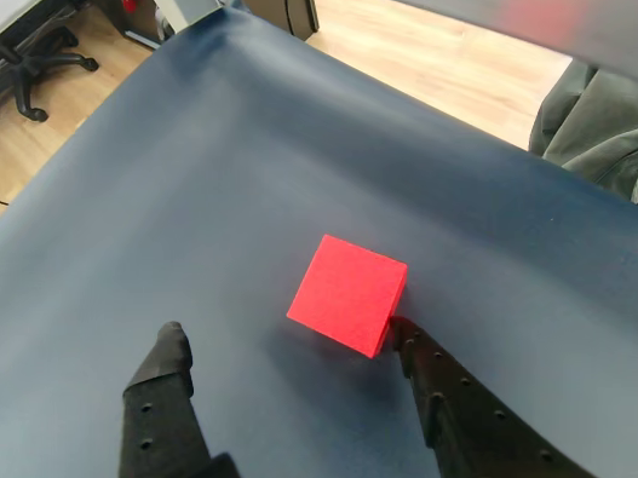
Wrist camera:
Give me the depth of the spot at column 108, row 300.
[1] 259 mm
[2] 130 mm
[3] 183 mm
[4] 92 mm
[3]
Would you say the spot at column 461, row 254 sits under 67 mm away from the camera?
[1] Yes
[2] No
[2]
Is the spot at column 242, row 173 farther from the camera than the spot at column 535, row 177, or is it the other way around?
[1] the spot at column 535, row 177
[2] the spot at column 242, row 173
[2]
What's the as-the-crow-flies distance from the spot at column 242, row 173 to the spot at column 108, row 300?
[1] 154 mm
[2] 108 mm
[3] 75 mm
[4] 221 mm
[2]
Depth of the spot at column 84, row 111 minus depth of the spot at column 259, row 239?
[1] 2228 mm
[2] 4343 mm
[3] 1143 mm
[3]
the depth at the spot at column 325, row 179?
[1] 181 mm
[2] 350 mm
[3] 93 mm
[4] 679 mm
[1]
